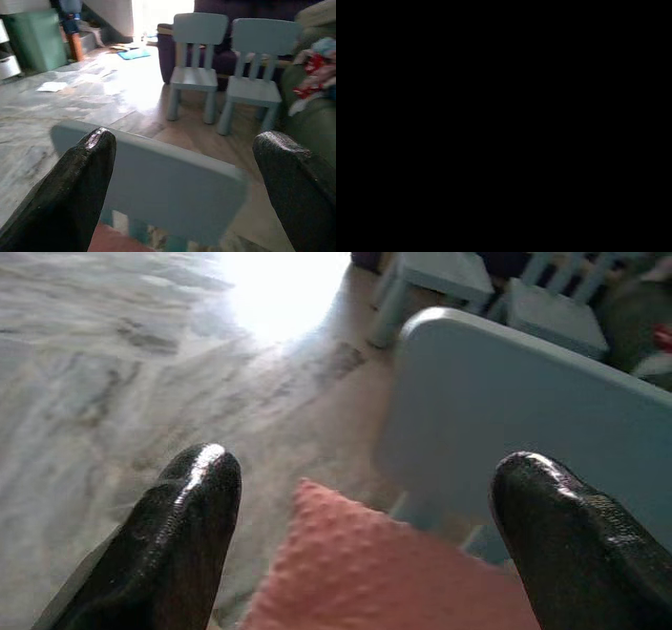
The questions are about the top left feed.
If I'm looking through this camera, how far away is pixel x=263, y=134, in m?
0.100 m or so.

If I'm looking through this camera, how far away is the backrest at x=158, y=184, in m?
0.366 m or so.

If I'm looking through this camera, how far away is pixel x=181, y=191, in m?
0.354 m or so.

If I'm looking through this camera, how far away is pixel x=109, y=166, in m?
0.093 m or so.

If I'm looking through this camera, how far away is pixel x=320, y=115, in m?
0.863 m or so.

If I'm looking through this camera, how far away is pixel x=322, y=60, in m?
1.022 m or so.

